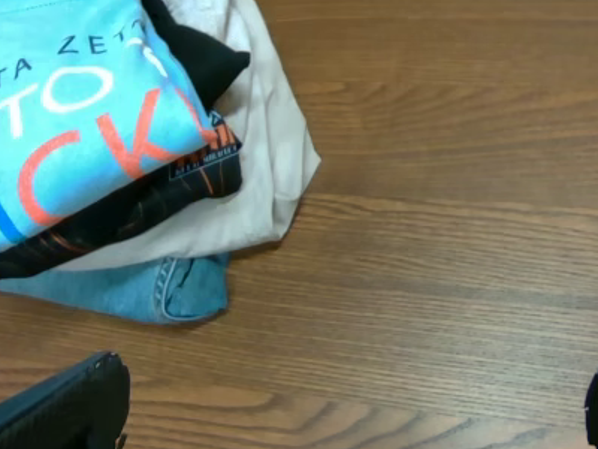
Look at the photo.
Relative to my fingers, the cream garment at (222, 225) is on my left.
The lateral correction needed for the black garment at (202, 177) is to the left.
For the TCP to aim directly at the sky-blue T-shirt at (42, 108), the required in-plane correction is 6.7in to the left and 0.3in up.
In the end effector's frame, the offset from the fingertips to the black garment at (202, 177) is 4.3in to the left, 2.1in down and 9.3in forward.
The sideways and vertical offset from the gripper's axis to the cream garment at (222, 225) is 4.0in to the left and 3.7in down.
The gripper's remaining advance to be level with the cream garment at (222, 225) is 9.5in.
